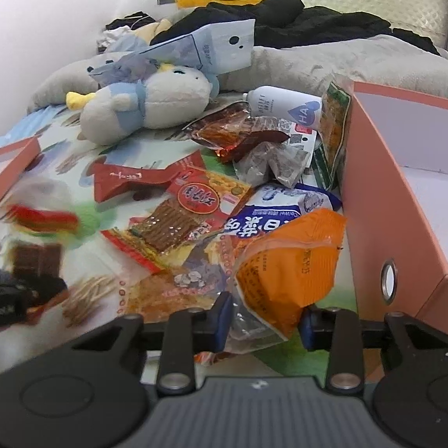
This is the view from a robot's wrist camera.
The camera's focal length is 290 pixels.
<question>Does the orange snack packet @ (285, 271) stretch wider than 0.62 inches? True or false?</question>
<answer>True.</answer>
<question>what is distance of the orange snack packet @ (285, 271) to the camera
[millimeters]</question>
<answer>About 120 millimeters from the camera.</answer>
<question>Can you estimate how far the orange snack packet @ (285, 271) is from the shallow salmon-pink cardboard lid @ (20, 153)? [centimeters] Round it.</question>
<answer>roughly 51 centimeters</answer>
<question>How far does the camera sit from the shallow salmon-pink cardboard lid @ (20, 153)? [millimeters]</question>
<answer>Around 363 millimeters.</answer>
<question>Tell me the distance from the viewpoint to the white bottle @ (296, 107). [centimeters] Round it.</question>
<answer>Maybe 42 centimeters.</answer>
